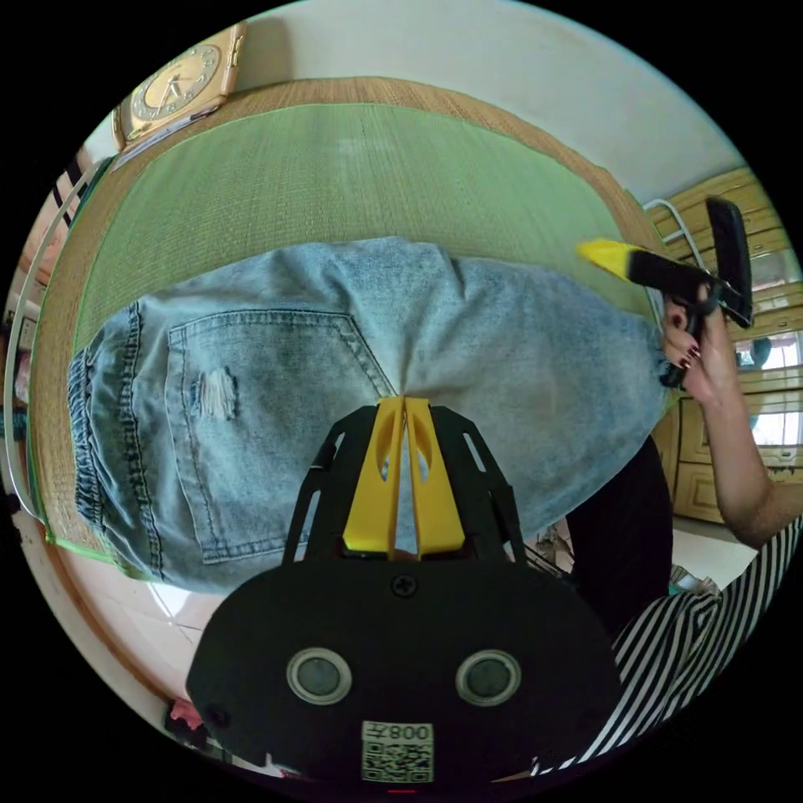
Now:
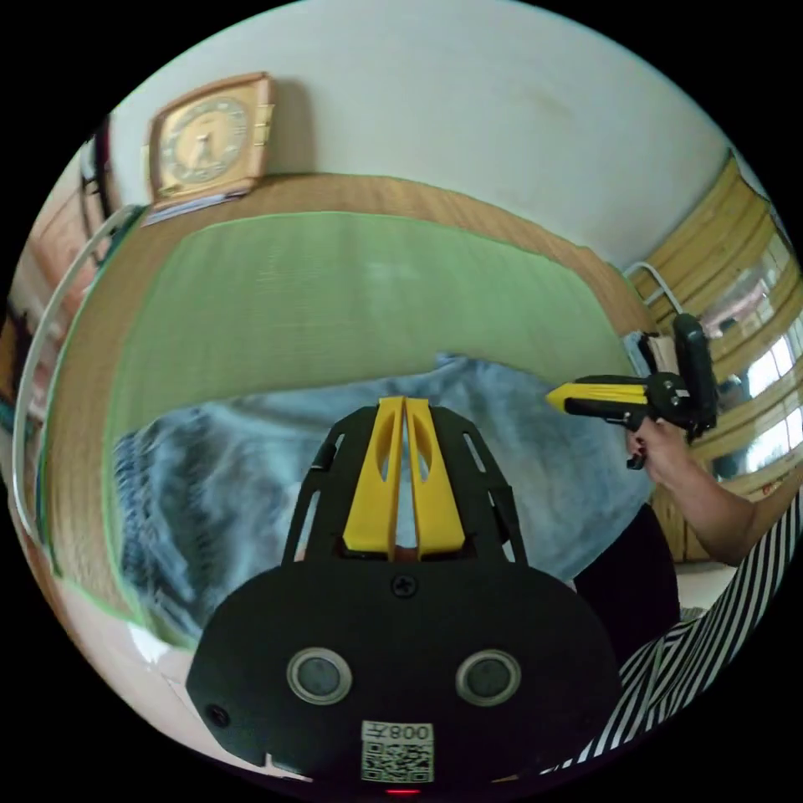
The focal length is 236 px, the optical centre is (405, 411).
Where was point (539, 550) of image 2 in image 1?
[536, 473]
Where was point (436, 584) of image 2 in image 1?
on the gripper
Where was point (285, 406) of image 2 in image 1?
[221, 279]
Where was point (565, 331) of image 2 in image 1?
[576, 233]
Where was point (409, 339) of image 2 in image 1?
[381, 205]
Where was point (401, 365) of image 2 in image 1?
[369, 231]
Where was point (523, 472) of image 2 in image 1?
[520, 367]
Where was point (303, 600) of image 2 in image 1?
on the gripper
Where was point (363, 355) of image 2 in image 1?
[321, 222]
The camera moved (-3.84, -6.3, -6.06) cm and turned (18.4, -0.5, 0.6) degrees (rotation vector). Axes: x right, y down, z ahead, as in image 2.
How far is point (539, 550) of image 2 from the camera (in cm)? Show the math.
Match in image 1: (536, 473)
Lens distortion: too large to triangulate
Estimated depth ≈ 29.8 cm
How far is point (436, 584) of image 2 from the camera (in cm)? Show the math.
Match in image 1: it moves with the camera, so can't triangulate
Estimated depth ≈ 4.8 cm
